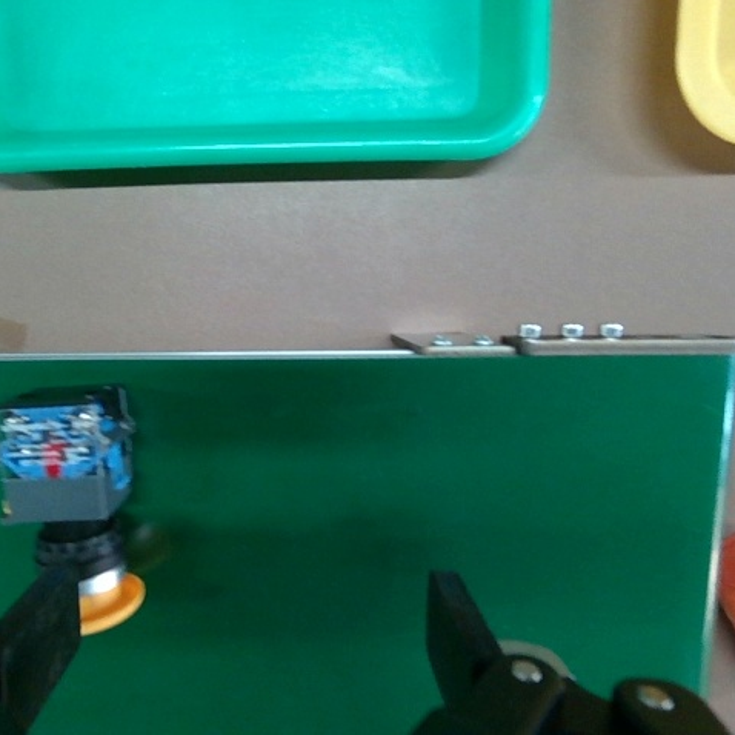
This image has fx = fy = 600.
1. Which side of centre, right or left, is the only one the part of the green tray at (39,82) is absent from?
Right.
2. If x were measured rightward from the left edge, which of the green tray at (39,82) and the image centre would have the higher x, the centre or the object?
The centre.
